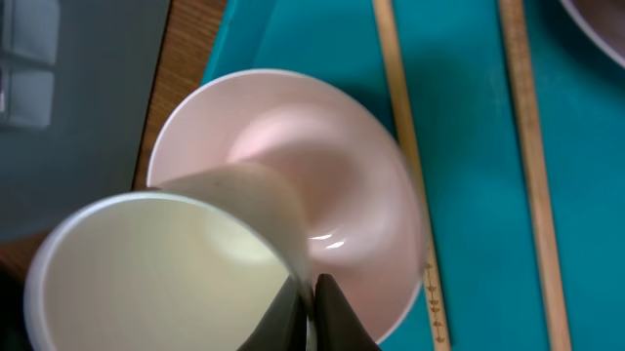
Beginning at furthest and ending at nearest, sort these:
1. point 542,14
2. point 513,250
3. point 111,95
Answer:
point 111,95, point 513,250, point 542,14

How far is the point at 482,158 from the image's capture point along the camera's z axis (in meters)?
0.14

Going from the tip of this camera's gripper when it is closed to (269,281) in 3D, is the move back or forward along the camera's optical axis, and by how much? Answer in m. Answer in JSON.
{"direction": "forward", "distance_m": 0.047}

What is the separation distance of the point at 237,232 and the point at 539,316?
141mm

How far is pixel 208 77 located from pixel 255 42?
3.0cm

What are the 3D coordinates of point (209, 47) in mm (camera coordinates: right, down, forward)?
(-55, -69, 172)

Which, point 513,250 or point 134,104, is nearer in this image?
point 513,250

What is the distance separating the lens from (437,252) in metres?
0.15

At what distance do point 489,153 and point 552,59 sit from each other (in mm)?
41

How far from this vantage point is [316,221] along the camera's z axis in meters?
0.16

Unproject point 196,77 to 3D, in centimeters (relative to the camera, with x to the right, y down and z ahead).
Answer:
(-6.4, -5.5, 17.9)

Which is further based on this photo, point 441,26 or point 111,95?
point 111,95

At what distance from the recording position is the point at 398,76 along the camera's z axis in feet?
0.46

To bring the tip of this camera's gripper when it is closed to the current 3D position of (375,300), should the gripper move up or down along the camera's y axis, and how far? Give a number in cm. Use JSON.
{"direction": "down", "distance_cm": 2.3}

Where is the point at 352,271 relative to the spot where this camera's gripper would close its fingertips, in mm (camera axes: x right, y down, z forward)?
(21, 13, 60)

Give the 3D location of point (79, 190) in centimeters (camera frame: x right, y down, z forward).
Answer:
(-13.6, 1.0, 18.5)

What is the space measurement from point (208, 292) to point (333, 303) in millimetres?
79

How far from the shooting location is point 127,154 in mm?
203

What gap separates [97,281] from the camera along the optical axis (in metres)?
0.10

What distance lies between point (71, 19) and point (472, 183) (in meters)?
0.20

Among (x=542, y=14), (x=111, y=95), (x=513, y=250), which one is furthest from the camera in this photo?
(x=111, y=95)

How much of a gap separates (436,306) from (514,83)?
105 millimetres

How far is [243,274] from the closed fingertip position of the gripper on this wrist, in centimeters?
5.6

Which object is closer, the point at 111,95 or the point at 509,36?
the point at 509,36

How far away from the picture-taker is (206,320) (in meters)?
0.12

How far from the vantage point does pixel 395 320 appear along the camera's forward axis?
136mm

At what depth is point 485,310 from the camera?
149mm
